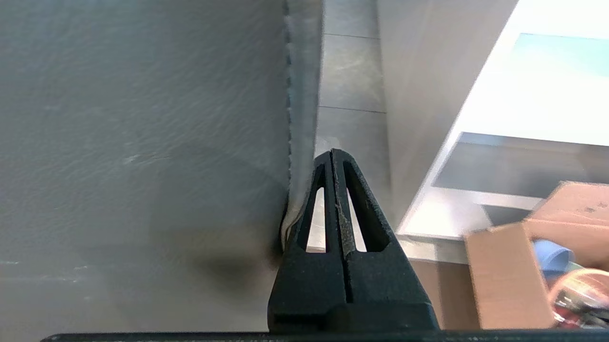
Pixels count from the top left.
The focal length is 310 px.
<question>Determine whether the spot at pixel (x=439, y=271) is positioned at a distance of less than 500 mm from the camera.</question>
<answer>no</answer>
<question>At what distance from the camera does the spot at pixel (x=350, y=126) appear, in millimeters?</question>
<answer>1181 mm</answer>
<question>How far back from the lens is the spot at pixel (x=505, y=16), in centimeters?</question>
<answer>38.2 cm</answer>
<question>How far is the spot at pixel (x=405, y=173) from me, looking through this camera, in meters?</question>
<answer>0.773 m</answer>
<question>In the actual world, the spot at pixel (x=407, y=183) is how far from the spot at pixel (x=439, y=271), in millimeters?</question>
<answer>282 mm</answer>
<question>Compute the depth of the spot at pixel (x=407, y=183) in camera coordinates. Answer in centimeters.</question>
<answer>73.4 cm</answer>
